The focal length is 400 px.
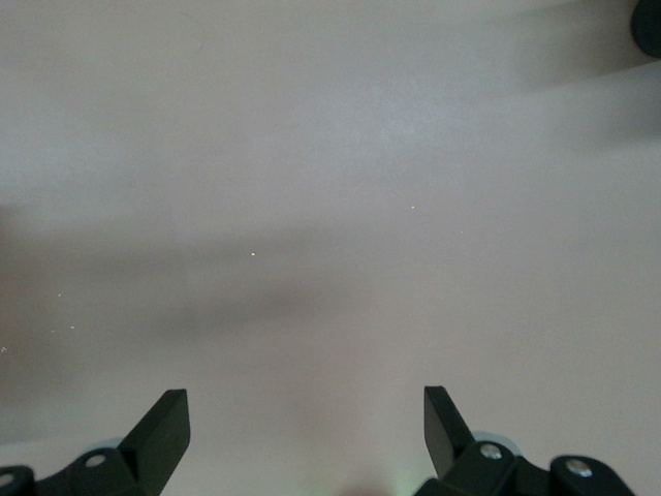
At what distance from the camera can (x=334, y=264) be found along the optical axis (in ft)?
1.957

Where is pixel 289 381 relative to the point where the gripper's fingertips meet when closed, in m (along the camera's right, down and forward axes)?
(-0.058, 0.150, 0.471)

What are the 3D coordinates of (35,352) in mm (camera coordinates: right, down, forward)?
(-475, 165, 632)

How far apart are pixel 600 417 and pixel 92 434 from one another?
2.736 ft

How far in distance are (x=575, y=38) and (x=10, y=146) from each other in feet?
2.629

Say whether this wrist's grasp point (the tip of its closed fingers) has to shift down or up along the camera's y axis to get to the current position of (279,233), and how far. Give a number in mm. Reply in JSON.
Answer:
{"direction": "up", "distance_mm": 84}

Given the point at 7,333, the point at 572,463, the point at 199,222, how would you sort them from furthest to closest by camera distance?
1. the point at 7,333
2. the point at 199,222
3. the point at 572,463

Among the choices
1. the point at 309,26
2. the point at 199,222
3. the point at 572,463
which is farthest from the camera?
the point at 199,222

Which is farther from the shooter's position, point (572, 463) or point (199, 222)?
point (199, 222)

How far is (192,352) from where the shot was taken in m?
0.628

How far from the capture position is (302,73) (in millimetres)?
545

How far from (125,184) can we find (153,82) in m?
0.150

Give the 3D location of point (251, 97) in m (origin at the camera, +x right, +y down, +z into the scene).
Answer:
(-0.113, -0.211, 0.552)

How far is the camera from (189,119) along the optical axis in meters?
0.559

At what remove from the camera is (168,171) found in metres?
0.574

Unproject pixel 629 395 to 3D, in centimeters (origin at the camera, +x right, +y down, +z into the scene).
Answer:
(47.3, 23.2, 63.1)

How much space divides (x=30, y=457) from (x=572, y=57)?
104.0 cm

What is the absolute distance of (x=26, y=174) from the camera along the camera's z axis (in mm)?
578

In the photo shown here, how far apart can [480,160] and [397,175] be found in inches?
4.71

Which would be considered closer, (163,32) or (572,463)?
(572,463)

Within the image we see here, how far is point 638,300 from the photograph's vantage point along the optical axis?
60.0cm

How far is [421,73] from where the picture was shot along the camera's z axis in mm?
543

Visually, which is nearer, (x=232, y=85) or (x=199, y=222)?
(x=232, y=85)

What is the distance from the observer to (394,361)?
24.62 inches

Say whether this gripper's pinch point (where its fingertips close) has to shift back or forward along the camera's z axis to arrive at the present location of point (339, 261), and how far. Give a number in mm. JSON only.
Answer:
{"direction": "forward", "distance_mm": 432}

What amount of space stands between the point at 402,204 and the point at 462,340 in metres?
0.232

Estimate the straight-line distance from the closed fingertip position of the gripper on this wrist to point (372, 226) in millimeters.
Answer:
437
